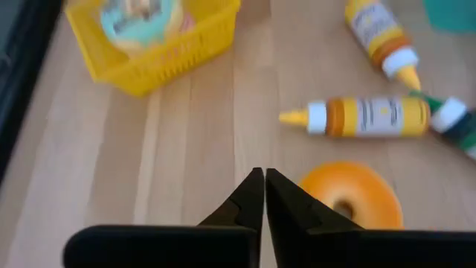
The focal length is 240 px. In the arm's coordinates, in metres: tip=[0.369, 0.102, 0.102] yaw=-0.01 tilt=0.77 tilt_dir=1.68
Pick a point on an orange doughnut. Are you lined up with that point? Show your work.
Orange doughnut: pixel (343, 183)
Spot straight below the gripper: (267, 209)
Error right in the image ≈ 0.065 m
Error up in the image ≈ 0.019 m
Image right, in the arm's axes = (cos(yaw), sin(yaw)) = (cos(-0.01), sin(-0.01)) = (1.000, -0.010)
Image up, in the arm's axes = (-sin(yaw), cos(yaw)) = (0.010, 1.000)
Move = error right · image right + error up · image up = 0.065 · (1.000, -0.010) + 0.019 · (0.010, 1.000) = (0.065, 0.018) m
New position = tip + move = (0.369, 0.102) + (0.065, 0.018) = (0.434, 0.120) m
Distance to move = √(0.065² + 0.018²) = 0.067 m
Lined up (within 0.02 m)? 0.067 ≥ 0.02, so no
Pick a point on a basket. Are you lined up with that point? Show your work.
Basket: pixel (137, 74)
Spot straight below the gripper: (267, 209)
Error right in the image ≈ -0.117 m
Error up in the image ≈ 0.121 m
Image right, in the arm's axes = (cos(yaw), sin(yaw)) = (cos(-0.01), sin(-0.01)) = (1.000, -0.010)
Image up, in the arm's axes = (-sin(yaw), cos(yaw)) = (0.010, 1.000)
Move = error right · image right + error up · image up = -0.117 · (1.000, -0.010) + 0.121 · (0.010, 1.000) = (-0.116, 0.122) m
New position = tip + move = (0.369, 0.102) + (-0.116, 0.122) = (0.253, 0.224) m
Distance to move = √((-0.116)² + 0.122²) = 0.168 m
Lined up (within 0.02 m)? 0.168 ≥ 0.02, so no
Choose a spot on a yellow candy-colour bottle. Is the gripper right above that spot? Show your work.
Yellow candy-colour bottle: pixel (374, 25)
Spot straight below the gripper: (267, 209)
Error right in the image ≈ 0.112 m
Error up in the image ≈ 0.166 m
Image right, in the arm's axes = (cos(yaw), sin(yaw)) = (cos(-0.01), sin(-0.01)) = (1.000, -0.010)
Image up, in the arm's axes = (-sin(yaw), cos(yaw)) = (0.010, 1.000)
Move = error right · image right + error up · image up = 0.112 · (1.000, -0.010) + 0.166 · (0.010, 1.000) = (0.114, 0.165) m
New position = tip + move = (0.369, 0.102) + (0.114, 0.165) = (0.483, 0.267) m
Distance to move = √(0.114² + 0.165²) = 0.201 m
Lined up (within 0.02 m)? 0.201 ≥ 0.02, so no
